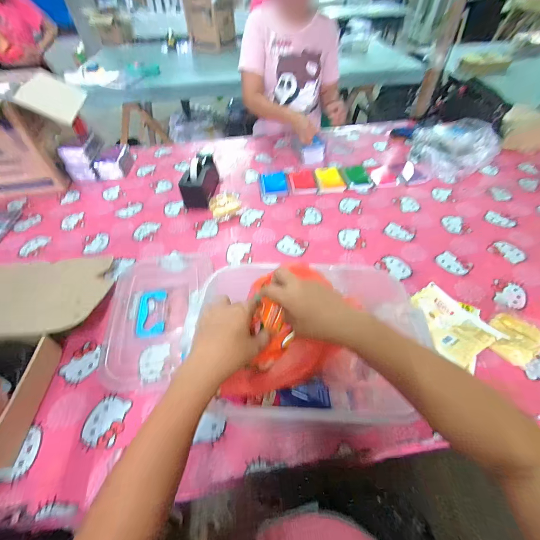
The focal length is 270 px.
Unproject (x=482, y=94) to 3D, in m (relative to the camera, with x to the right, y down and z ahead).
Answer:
(0.828, -0.682, 1.054)

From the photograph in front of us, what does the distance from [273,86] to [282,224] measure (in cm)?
67.1

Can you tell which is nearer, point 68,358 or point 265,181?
point 68,358

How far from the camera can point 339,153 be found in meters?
1.145

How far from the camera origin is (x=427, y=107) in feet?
4.091

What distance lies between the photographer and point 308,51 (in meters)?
1.048

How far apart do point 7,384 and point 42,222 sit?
0.600 meters

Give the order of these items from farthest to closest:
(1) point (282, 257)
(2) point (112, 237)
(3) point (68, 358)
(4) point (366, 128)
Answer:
(4) point (366, 128) → (2) point (112, 237) → (1) point (282, 257) → (3) point (68, 358)

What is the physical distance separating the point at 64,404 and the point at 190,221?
538mm

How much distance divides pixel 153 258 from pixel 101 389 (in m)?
0.340

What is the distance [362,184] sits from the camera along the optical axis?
956mm

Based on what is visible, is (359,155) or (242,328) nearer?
(242,328)

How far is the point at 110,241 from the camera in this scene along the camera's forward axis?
0.804 m

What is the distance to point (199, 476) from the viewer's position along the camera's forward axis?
438mm

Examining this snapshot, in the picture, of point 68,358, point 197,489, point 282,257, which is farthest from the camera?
point 282,257

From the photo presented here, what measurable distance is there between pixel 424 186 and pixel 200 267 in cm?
80.3

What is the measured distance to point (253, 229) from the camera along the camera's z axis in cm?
81.4

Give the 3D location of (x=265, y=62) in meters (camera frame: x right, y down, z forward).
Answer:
(-0.019, -0.814, 1.064)

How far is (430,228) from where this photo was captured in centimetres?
79.9

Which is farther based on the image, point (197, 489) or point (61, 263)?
point (61, 263)

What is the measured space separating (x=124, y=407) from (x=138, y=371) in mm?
65

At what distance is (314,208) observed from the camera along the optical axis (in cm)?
86.2

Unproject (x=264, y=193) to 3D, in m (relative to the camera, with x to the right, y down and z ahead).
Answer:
(-0.017, -0.262, 0.922)
